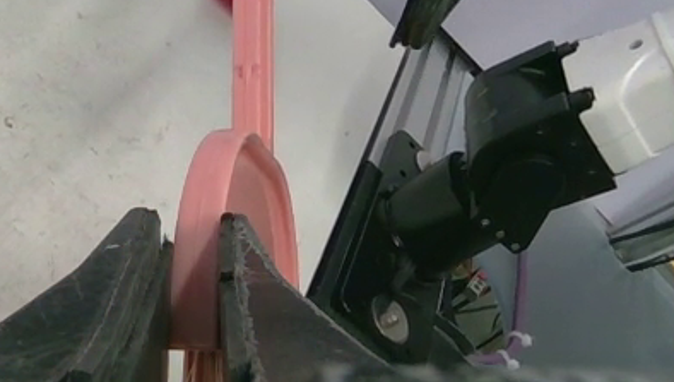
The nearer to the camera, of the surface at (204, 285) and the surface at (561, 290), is the surface at (204, 285).
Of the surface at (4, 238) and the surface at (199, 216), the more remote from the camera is the surface at (4, 238).
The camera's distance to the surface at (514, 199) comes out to 43.0cm.
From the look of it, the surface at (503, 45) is 73.9cm from the camera.
